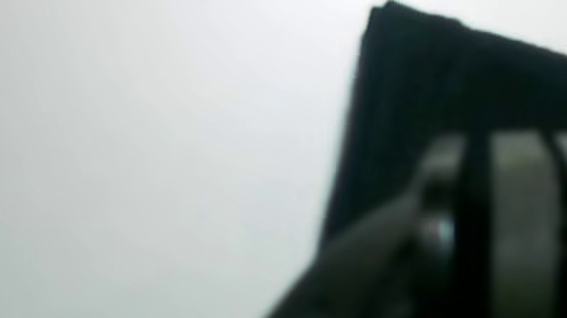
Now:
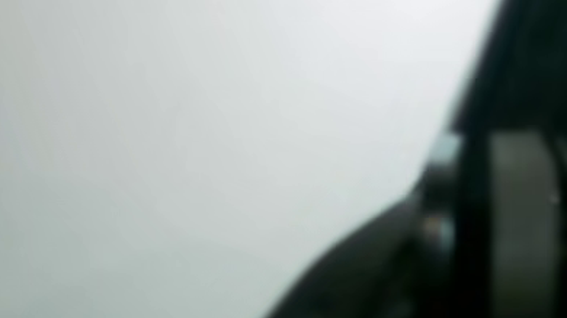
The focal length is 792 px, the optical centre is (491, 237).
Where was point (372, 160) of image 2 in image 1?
[167, 314]
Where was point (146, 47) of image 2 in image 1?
out of view
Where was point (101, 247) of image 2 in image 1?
out of view
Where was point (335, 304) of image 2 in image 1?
on the gripper
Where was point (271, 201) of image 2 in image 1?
out of view
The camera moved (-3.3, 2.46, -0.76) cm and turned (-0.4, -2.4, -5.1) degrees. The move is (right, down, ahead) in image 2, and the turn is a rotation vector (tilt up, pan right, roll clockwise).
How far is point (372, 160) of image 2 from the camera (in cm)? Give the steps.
Same point in image 1: (167, 314)
Lens distortion: small
With the camera's turn undone = (167, 314) rotated by (0.4, 2.4, 5.1) degrees = (200, 280)
Parallax in x = 200 − 372 = -172 px
Pixels from centre = 200 − 491 = -291 px
Depth = (focal length × move right − pixels from centre × move ahead) ÷ parallax = (792 × (-3.3) − (-291) × (-0.76)) ÷ (-172) = (-2613.6 − 221.16) ÷ (-172) = -2834.76 ÷ (-172) = 16.5 cm
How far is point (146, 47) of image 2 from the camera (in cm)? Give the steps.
Same point in image 1: out of view, so can't triangulate
Depth by eye ≈ 15.8 cm
